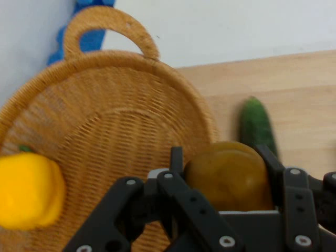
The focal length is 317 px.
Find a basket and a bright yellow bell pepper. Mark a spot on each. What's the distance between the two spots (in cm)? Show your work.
Basket: pixel (105, 110), depth: about 39.5 cm
Bright yellow bell pepper: pixel (29, 191), depth: about 31.3 cm
Gap across the image: about 10.2 cm
Depth gap = 39.5 - 31.3 = 8.2 cm
Straight-line distance = sqrt(gap across the image^2 + depth gap^2) = sqrt(10.2^2 + 8.2^2) = 13.1 cm
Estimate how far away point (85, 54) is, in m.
0.345
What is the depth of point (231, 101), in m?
0.365
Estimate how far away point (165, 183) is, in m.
0.138
